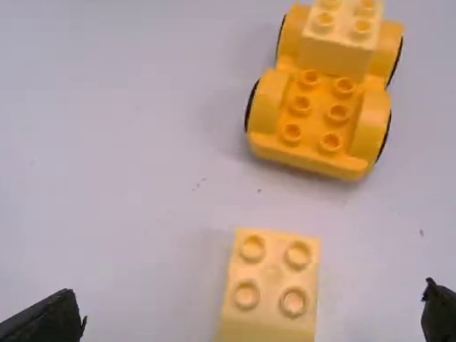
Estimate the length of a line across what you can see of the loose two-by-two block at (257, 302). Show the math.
Actual size ≈ 3.1 cm
Endpoints: (224, 297), (316, 312)
Size in the image = √((316 - 224)² + (312 - 297)²) = 93 px
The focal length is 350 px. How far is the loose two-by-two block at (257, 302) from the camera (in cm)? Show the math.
Distance = focal length · actual size / size in the image = 350 · 3.1 / 93 = 11.7 cm
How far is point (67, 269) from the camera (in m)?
0.144
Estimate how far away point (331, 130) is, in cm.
15.0
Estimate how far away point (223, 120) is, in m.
0.180
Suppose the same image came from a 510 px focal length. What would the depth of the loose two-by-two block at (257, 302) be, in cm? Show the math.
Distance = focal length · actual size / size in the image = 510 · 3.1 / 93 = 17.0 cm
